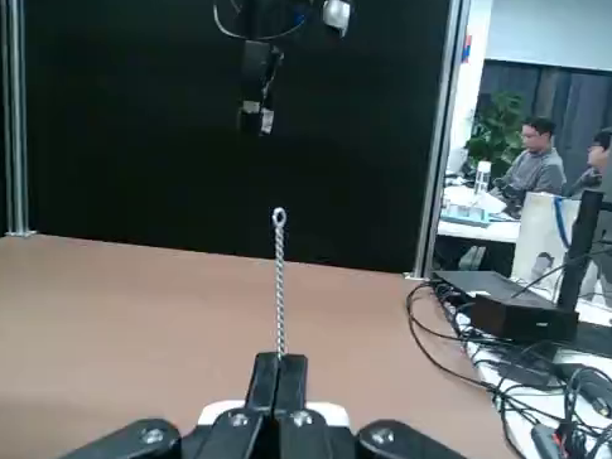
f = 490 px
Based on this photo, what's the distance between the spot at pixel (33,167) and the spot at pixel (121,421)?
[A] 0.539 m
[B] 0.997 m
B

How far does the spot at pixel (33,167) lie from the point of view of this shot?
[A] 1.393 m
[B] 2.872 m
A

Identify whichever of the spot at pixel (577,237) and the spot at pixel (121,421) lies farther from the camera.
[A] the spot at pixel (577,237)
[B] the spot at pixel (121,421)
A

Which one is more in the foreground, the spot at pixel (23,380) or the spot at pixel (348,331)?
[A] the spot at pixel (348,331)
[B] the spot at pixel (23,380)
B

